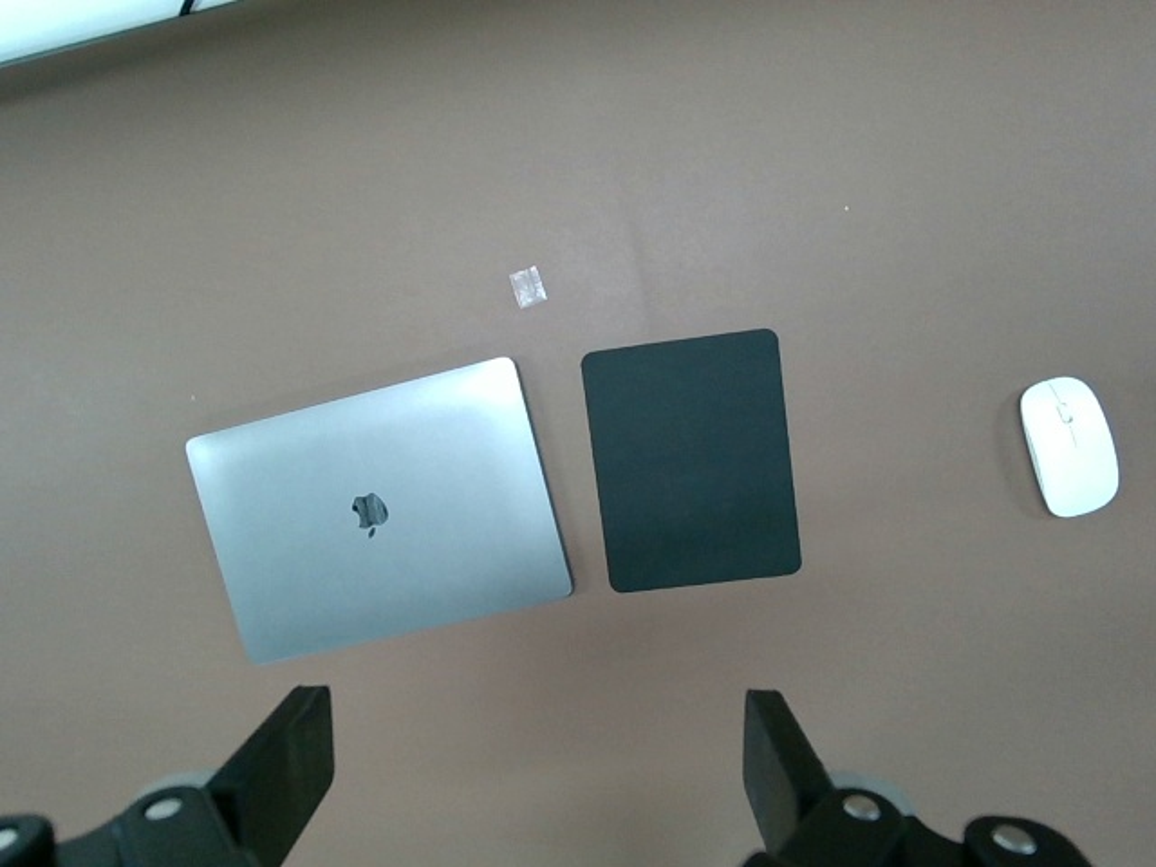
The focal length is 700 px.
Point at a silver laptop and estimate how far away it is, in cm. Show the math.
Location: (383, 513)
Edges: (218, 558), (543, 474)
Span in pixels = sqrt((543 - 218)**2 + (558 - 474)**2) = 336 px
Physical span ~ 30.1 cm
Distance from the camera = focal length * physical span / span in pixels = 700 * 30.1 / 336 = 62.7 cm
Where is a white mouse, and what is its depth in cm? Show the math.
Location: (1066, 425)
Edges: (1052, 380), (1090, 512)
Span in pixels = sqrt((1090 - 1052)**2 + (512 - 380)**2) = 137 px
Physical span ~ 10.9 cm
Distance from the camera = focal length * physical span / span in pixels = 700 * 10.9 / 137 = 55.7 cm
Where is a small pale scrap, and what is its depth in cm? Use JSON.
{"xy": [528, 280], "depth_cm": 58.5}
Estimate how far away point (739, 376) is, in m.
0.58
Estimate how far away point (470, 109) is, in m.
0.57
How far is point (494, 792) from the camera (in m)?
0.63
